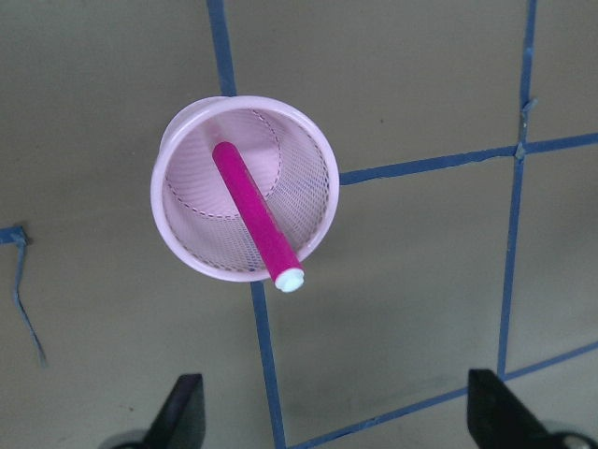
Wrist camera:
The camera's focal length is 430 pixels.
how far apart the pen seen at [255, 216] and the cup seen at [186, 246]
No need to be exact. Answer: I get 0.04 meters.
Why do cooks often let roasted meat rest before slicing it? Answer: Resting helps the meat keep more of its juices when it is cut.
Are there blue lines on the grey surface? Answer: Yes, there are.
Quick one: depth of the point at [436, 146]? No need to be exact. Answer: 0.34 meters.
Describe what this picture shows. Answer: A bright pink pen-like stick with a pale end rests in a light pink mesh cup on a grey surface marked with blue lines, with dark gripper parts at the bottom edge.
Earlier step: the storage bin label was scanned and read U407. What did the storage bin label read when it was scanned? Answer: U407
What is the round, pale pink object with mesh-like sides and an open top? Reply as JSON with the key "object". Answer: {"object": "cup"}
